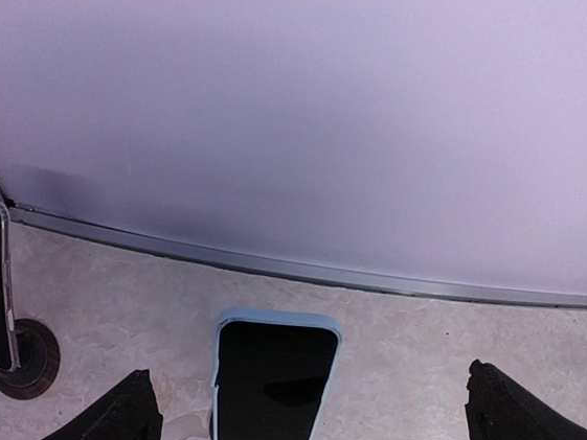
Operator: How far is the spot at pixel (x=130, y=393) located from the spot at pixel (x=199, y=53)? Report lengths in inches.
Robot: 10.7 in
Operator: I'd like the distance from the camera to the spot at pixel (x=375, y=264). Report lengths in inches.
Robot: 19.0 in
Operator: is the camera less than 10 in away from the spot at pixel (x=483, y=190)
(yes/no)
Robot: no
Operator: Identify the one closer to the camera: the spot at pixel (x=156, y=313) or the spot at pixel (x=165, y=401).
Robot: the spot at pixel (x=165, y=401)
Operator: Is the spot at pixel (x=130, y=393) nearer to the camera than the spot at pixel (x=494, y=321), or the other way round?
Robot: the spot at pixel (x=130, y=393)
